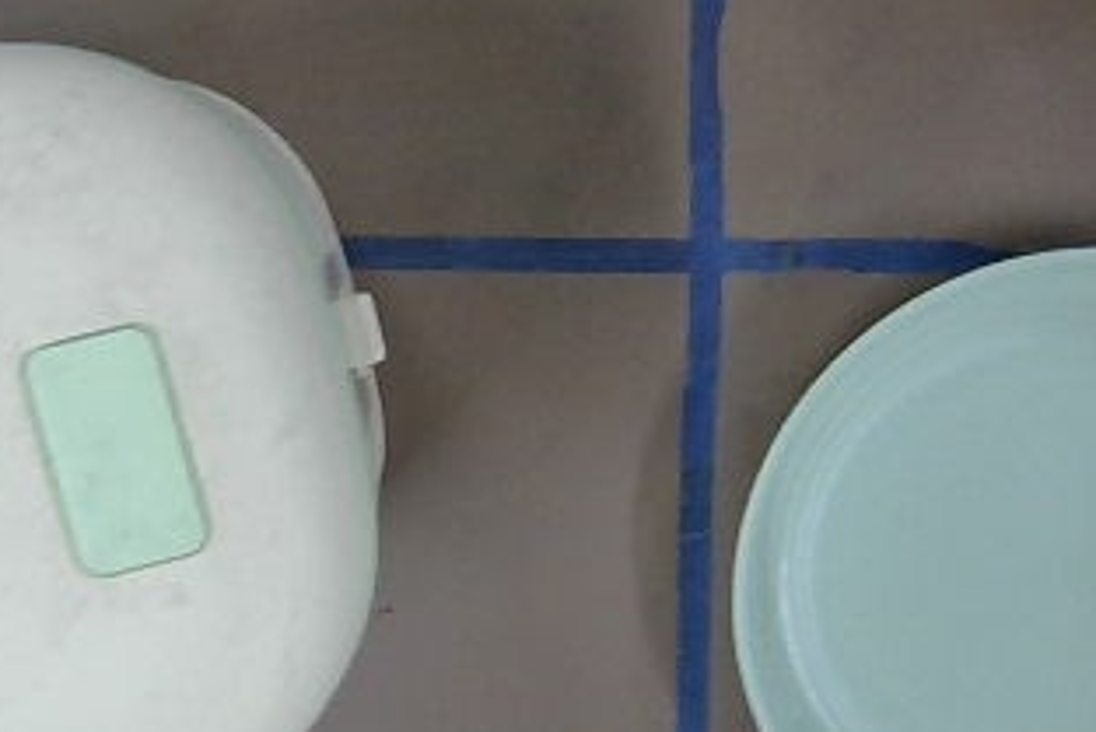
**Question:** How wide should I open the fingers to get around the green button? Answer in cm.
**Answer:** 2.5

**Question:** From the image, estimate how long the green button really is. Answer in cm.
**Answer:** 4.4

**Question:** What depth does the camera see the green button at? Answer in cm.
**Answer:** 29.8

